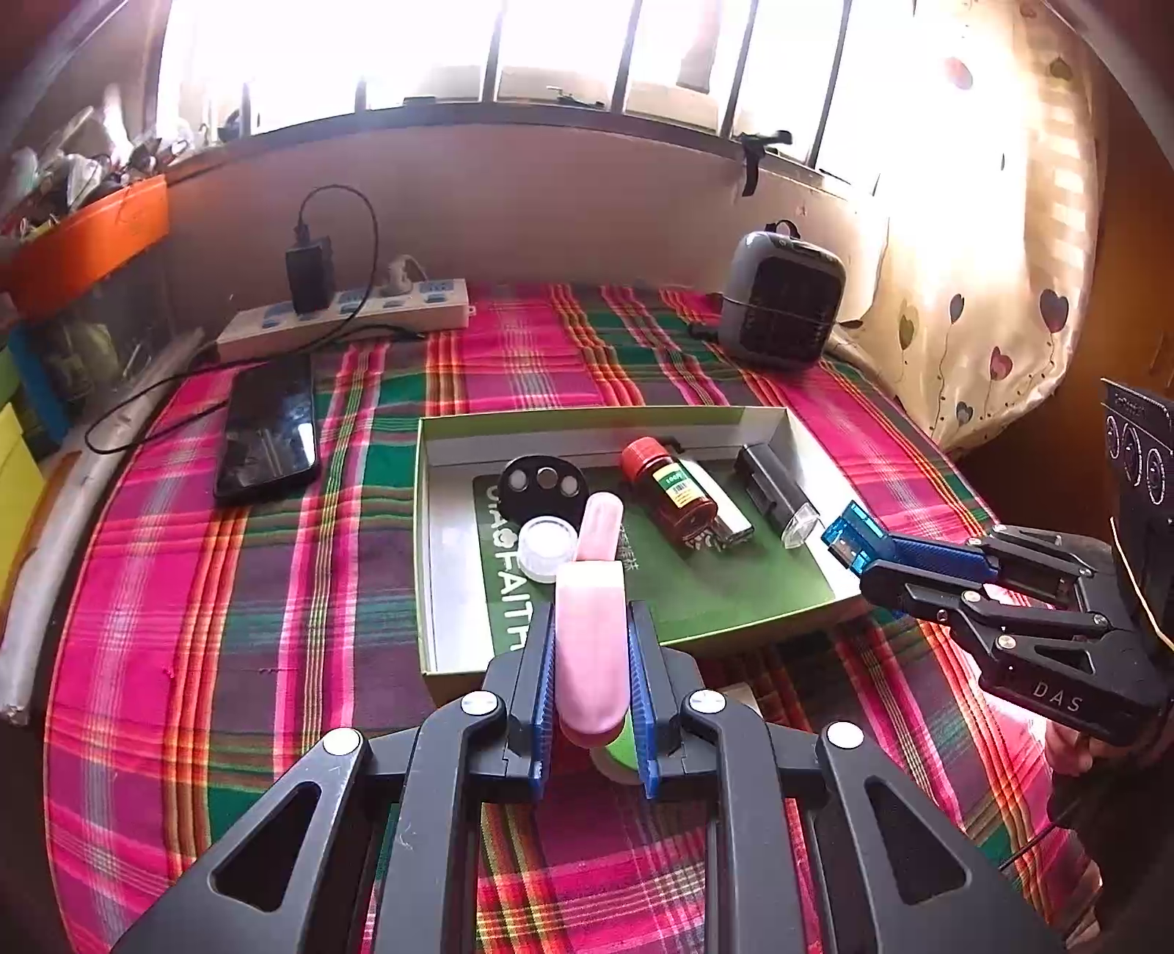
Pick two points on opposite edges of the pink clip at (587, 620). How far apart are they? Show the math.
Actual size ≈ 1.8 cm
Endpoints: (555, 620), (627, 620)
Size in the image = 627 - 555 = 72 px
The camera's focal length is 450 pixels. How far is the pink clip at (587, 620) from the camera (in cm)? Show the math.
Depth = focal length * actual size / size in the image = 450 * 1.8 / 72 = 11.2 cm
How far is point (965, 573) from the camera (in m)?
0.140
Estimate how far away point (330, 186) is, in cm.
33.9
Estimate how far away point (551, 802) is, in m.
0.143
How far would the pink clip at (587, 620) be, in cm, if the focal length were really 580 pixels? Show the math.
Depth = focal length * actual size / size in the image = 580 * 1.8 / 72 = 14.5 cm
